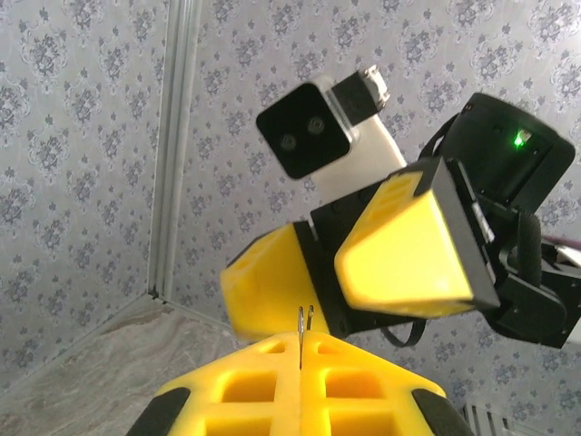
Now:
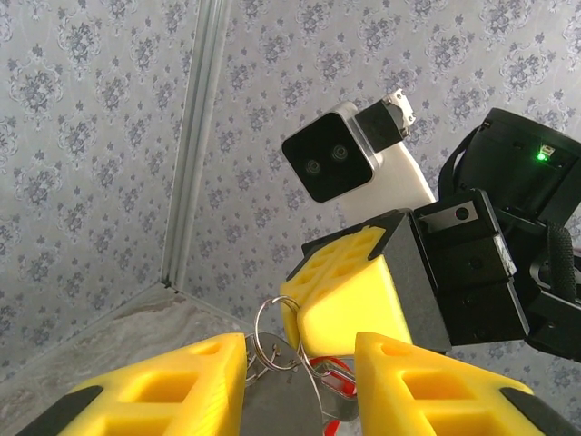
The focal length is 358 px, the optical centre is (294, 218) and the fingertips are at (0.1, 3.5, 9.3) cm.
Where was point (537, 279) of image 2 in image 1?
[506, 264]
